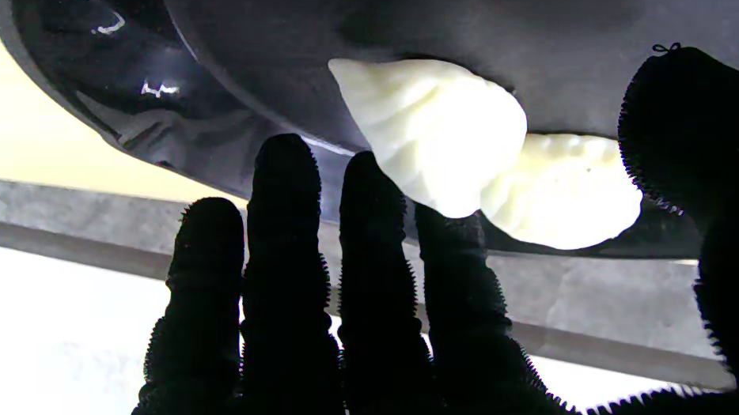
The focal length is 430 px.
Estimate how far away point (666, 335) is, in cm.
35.5
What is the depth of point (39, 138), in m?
0.27
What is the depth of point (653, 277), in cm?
37.5
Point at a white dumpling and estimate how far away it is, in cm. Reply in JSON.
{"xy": [561, 201], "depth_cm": 14.4}
